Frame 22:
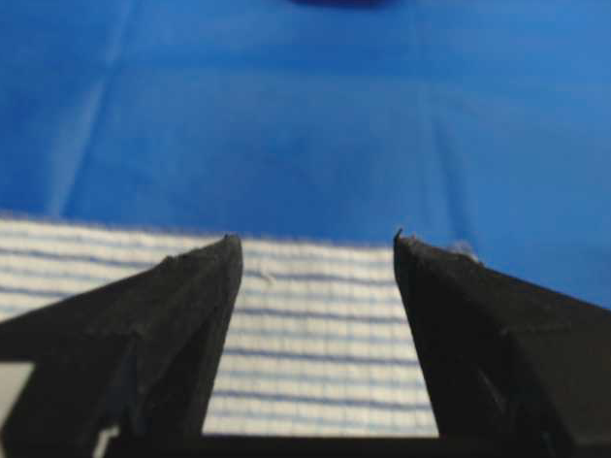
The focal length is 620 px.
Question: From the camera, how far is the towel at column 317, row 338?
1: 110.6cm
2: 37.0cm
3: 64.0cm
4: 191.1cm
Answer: 2

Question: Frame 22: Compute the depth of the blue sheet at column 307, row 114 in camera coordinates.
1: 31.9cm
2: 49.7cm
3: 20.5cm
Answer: 2

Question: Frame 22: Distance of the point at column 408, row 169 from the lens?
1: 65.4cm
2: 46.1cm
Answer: 2

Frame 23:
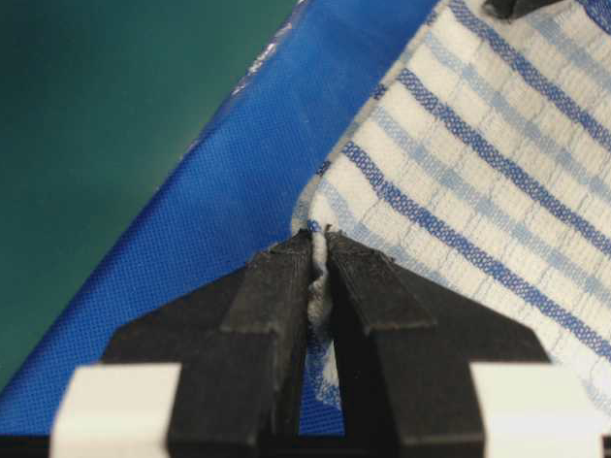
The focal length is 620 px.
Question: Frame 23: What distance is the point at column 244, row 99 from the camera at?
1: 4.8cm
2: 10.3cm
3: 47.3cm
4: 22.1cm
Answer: 4

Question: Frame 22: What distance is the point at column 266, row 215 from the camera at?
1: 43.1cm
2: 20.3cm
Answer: 1

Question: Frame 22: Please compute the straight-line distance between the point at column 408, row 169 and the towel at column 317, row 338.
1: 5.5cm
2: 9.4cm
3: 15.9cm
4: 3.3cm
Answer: 3

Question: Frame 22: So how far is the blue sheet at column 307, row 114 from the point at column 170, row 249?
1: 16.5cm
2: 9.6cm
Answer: 1

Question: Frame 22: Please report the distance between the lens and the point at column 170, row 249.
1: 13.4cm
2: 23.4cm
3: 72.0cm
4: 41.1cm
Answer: 4

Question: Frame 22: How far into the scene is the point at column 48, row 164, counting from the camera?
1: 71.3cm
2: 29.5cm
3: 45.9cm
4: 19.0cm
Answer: 3

